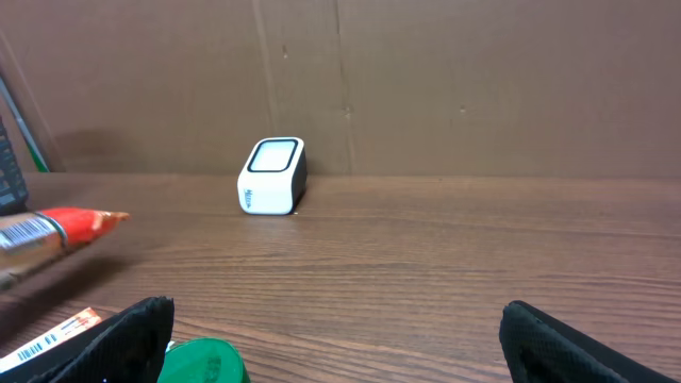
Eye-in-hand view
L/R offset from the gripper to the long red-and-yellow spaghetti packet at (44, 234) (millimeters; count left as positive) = 300
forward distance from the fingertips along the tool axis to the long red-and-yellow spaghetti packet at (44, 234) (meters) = 0.223
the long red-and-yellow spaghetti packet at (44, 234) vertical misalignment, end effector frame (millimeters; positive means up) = -114
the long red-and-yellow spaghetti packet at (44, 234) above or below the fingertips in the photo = above
